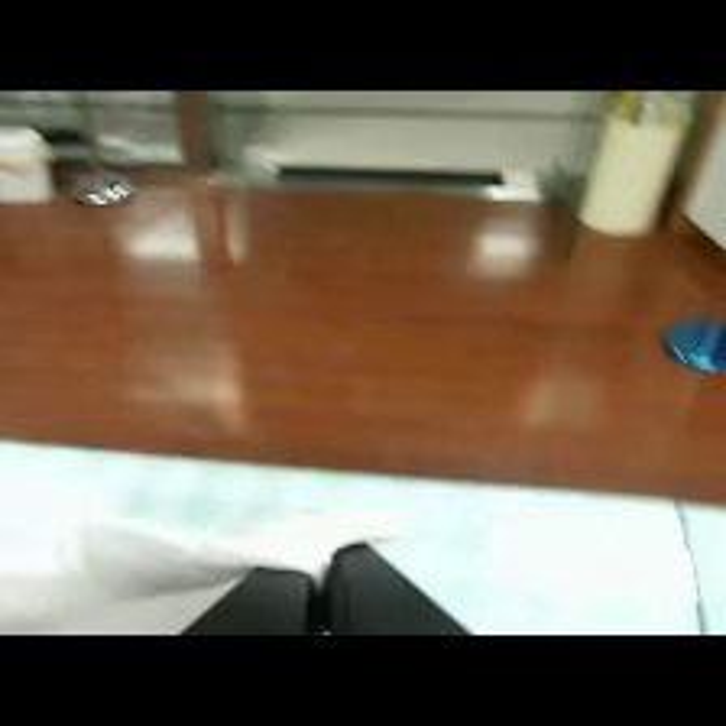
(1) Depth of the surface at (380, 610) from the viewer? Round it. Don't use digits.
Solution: Fourteen centimetres.
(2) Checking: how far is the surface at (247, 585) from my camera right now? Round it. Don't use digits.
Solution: Fifteen centimetres.
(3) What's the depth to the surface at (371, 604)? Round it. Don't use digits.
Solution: Fourteen centimetres.
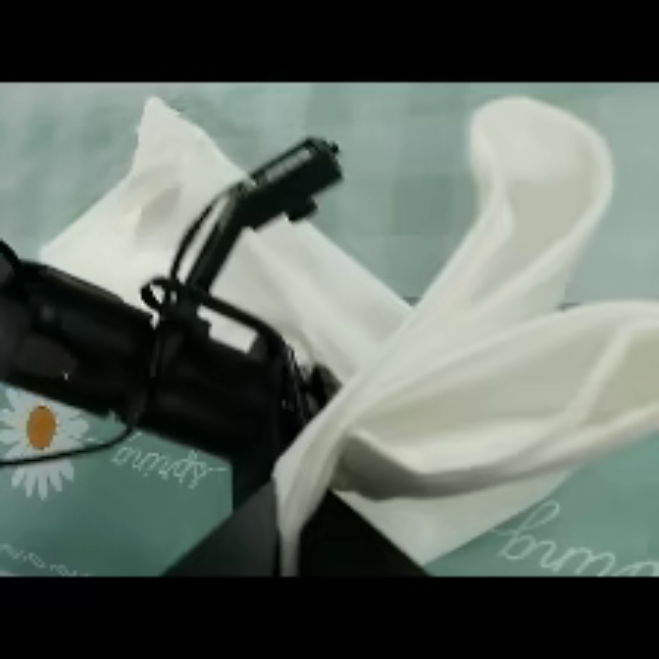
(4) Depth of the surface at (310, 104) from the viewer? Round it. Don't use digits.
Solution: Forty-eight centimetres.
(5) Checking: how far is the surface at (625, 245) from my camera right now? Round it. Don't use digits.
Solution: Thirty-seven centimetres.
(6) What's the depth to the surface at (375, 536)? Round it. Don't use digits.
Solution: Fifteen centimetres.
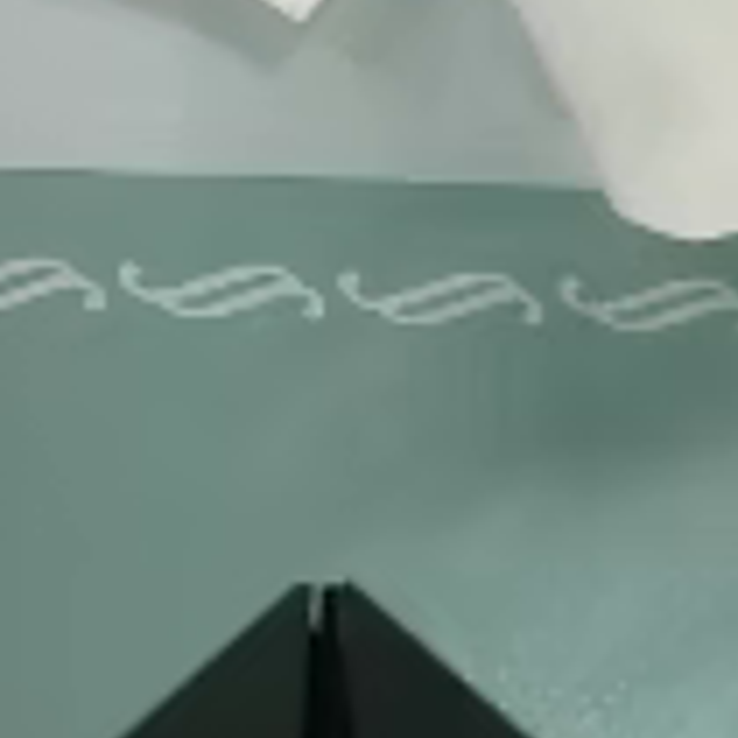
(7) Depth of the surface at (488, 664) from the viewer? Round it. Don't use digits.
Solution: Twenty-nine centimetres.
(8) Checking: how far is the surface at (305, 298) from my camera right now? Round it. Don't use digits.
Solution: Twenty-seven centimetres.
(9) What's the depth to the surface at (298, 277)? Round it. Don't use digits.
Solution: Twenty-seven centimetres.
